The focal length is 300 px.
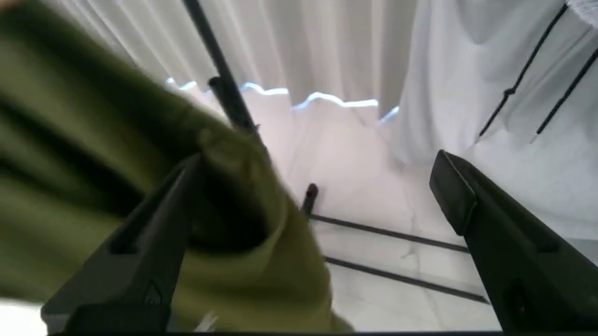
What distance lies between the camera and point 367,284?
3.307 ft

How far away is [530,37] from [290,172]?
3.367 ft

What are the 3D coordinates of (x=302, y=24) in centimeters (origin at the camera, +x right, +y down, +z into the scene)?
(2.4, -55.7, 118.9)

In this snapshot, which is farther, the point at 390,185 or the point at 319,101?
the point at 319,101

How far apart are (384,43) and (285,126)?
56.8 centimetres

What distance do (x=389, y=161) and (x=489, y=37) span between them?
0.865m

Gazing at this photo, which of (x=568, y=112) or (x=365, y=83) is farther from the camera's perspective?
(x=365, y=83)

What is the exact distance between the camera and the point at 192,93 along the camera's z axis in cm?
168.7

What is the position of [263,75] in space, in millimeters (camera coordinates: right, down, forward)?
(-158, -448, 1488)

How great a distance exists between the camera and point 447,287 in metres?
0.955

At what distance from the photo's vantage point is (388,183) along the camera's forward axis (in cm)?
118.6

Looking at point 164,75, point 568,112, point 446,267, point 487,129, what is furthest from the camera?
point 164,75

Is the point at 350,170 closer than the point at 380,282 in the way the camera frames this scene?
No

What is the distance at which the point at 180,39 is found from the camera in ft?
4.668

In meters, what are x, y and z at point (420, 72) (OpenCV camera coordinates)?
(0.212, -0.162, 0.518)

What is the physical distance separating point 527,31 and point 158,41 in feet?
5.078

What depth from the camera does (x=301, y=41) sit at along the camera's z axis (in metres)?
1.250

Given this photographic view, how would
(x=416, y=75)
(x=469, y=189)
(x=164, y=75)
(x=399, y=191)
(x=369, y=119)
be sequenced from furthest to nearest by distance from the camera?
(x=164, y=75) → (x=369, y=119) → (x=399, y=191) → (x=416, y=75) → (x=469, y=189)

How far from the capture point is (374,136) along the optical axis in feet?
4.328

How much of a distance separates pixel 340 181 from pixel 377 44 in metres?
0.539

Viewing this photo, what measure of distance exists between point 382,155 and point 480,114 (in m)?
0.824

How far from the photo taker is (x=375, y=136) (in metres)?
1.319

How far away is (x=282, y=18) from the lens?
115.5 cm
